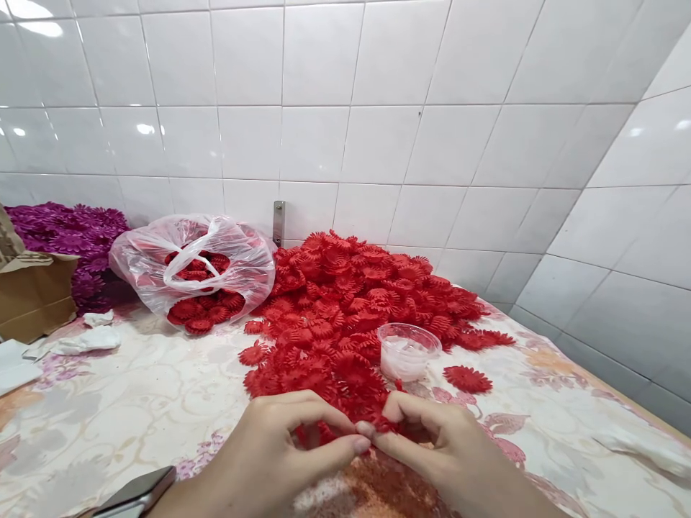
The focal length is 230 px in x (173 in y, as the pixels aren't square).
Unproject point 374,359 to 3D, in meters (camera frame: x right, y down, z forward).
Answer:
(0.034, 0.176, 0.317)

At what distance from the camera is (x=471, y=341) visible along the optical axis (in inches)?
15.66

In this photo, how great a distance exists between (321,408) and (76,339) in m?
0.36

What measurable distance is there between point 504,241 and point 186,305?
0.77 metres

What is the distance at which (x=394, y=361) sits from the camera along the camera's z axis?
0.955ft

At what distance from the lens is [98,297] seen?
1.144 ft

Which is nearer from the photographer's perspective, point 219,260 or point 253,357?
point 253,357

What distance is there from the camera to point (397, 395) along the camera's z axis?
0.652 feet

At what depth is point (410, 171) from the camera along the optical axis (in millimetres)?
574

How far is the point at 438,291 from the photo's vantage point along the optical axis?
470mm

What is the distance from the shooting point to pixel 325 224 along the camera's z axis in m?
0.61

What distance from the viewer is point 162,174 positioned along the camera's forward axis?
512mm

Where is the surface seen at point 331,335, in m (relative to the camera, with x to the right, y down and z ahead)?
(-0.024, 0.154, 0.347)

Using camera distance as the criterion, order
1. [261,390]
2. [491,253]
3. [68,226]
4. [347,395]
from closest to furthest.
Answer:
[261,390] → [347,395] → [68,226] → [491,253]

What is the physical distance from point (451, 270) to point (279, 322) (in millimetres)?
538

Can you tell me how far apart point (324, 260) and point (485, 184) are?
0.45 m

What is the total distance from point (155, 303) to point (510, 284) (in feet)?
2.88

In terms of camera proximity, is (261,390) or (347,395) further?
(347,395)

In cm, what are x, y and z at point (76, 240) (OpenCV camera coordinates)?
(-47.9, -4.6, 31.2)

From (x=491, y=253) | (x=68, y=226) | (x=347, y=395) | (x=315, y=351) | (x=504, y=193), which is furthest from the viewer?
(x=491, y=253)

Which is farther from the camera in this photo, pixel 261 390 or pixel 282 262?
pixel 282 262

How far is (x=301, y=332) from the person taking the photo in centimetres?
33.2

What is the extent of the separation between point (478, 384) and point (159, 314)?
444 millimetres
